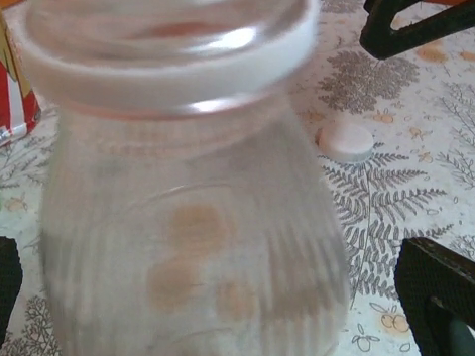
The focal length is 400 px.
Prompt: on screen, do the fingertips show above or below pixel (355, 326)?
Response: above

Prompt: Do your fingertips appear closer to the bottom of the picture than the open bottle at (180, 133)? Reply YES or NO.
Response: YES

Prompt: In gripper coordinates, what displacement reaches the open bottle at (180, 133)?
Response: left 0.8 in, down 3.2 in and forward 8.5 in

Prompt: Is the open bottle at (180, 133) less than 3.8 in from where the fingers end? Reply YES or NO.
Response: NO

